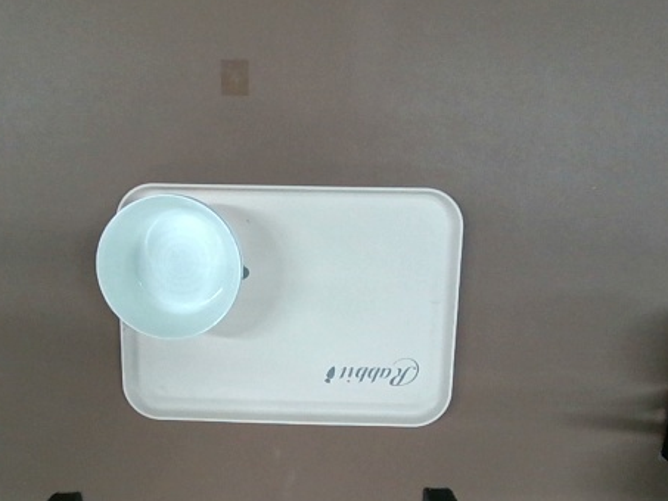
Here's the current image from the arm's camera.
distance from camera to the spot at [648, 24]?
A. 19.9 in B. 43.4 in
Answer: A. 19.9 in
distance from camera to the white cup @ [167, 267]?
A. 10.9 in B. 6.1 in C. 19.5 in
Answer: C. 19.5 in
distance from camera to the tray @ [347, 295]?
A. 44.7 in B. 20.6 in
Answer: B. 20.6 in
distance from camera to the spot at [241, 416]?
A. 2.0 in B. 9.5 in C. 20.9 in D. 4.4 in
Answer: C. 20.9 in
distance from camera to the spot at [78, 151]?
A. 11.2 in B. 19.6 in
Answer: B. 19.6 in
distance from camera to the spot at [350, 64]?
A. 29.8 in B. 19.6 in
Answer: B. 19.6 in
